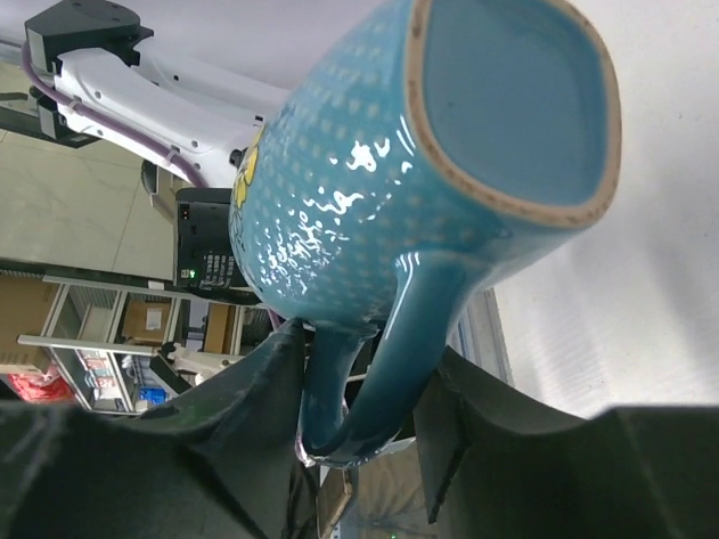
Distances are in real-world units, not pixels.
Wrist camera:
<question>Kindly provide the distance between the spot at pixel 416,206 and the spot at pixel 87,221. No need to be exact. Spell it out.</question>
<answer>three hundred centimetres</answer>
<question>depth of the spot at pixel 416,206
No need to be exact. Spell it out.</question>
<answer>nine centimetres</answer>
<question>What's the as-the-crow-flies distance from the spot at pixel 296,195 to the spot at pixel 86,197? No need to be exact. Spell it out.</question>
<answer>three hundred three centimetres</answer>
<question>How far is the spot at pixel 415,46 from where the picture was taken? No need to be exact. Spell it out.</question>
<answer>eight centimetres</answer>
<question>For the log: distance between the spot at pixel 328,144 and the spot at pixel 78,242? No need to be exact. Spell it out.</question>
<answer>two hundred ninety-five centimetres</answer>
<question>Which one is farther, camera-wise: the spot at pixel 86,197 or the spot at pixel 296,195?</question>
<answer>the spot at pixel 86,197</answer>
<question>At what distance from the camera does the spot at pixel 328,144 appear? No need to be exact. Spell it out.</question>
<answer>ten centimetres</answer>
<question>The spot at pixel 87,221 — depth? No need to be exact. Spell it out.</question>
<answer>two hundred sixty centimetres</answer>
